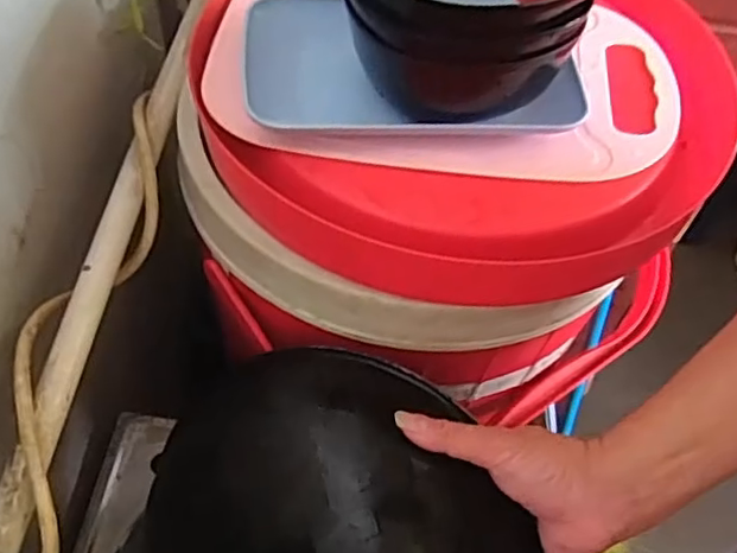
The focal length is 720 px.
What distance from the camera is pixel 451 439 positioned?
0.422 metres

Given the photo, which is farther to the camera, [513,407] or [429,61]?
[513,407]

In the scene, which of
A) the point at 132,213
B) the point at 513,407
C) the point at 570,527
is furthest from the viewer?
the point at 513,407

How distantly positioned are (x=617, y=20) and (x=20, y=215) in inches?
18.44

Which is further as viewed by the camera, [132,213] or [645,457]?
[132,213]

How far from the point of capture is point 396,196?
472 mm

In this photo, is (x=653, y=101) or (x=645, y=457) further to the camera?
(x=653, y=101)

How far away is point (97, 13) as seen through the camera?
58.8 cm

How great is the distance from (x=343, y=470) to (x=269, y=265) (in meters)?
0.154

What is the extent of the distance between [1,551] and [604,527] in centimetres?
33.8

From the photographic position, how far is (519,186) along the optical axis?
48.2 centimetres

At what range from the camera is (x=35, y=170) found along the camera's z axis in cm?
50.1

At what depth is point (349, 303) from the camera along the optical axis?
0.480 metres

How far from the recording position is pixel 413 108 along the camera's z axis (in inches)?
18.74

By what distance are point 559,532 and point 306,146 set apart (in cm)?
29.2

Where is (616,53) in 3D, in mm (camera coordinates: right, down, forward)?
(194, -172, 587)

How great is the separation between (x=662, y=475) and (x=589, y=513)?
0.047 meters

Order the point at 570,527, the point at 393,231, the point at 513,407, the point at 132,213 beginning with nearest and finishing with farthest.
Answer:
the point at 570,527, the point at 393,231, the point at 132,213, the point at 513,407

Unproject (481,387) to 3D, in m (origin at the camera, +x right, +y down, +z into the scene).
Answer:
(0.091, 0.091, 0.577)

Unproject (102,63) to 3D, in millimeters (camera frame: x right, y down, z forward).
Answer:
(-214, -168, 594)

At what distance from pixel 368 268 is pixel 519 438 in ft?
0.464

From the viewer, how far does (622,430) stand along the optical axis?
426 millimetres

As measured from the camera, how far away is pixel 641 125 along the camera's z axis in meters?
0.527
